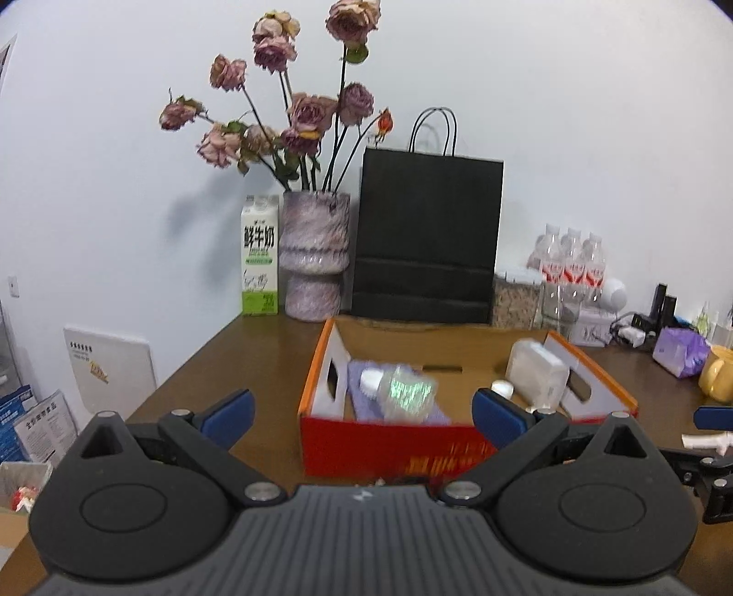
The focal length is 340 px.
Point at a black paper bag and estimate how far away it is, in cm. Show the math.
Position in the image: (429, 239)
Opposite edges: (357, 232), (497, 243)
Size in pixels = sqrt((497 - 357)^2 + (243 - 232)^2) = 140 px
Actual size ≈ 25.4 cm
Depth = focal length * actual size / size in pixels = 340 * 25.4 / 140 = 61.7 cm
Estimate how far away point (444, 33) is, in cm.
55.9
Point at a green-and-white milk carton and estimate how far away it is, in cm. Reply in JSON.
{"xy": [260, 262], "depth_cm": 63.7}
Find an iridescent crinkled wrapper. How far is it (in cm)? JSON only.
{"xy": [406, 394], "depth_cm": 32.5}
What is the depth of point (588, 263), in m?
0.650
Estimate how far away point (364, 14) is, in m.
0.317
